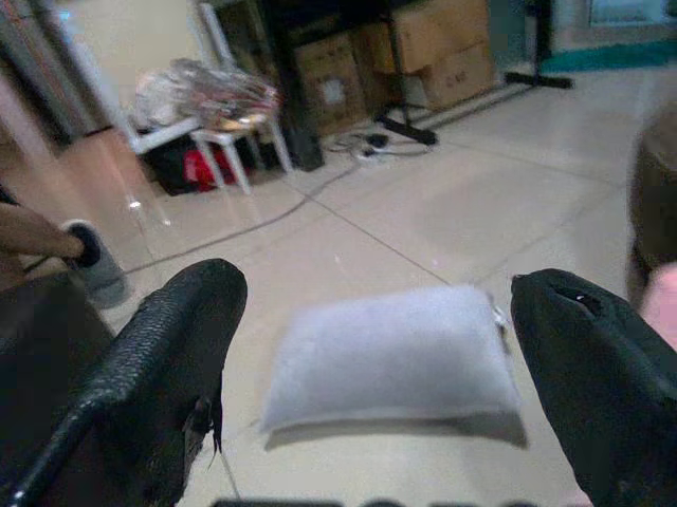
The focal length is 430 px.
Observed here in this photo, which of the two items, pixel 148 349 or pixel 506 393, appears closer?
pixel 148 349

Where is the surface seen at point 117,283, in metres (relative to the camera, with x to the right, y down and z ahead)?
(-0.636, 0.088, 1.200)

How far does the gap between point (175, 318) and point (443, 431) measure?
2.291 ft

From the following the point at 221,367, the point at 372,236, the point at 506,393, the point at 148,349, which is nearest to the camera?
the point at 148,349

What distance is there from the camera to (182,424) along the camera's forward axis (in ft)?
0.223

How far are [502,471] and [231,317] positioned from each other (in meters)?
0.651

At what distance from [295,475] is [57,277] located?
0.584m

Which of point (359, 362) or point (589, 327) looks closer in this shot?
point (589, 327)

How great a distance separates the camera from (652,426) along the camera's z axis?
61 millimetres

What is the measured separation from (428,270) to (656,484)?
947 mm

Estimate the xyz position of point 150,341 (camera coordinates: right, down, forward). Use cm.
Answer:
(-2.9, 1.3, 6.3)

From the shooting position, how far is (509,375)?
624 mm

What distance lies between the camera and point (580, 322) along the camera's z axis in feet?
0.232

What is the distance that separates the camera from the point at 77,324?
0.829 meters

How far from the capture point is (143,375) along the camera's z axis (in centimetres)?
6.0

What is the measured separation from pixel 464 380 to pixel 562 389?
1.948 feet

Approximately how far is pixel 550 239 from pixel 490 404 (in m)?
0.516

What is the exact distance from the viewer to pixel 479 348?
25.66 inches

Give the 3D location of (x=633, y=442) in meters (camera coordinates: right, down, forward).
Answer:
(0.041, 0.027, 0.061)

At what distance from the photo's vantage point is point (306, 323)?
0.801 metres

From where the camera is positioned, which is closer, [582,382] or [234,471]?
[582,382]

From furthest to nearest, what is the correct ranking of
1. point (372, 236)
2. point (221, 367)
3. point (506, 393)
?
point (372, 236) → point (506, 393) → point (221, 367)

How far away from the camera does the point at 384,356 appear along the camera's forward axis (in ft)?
2.227
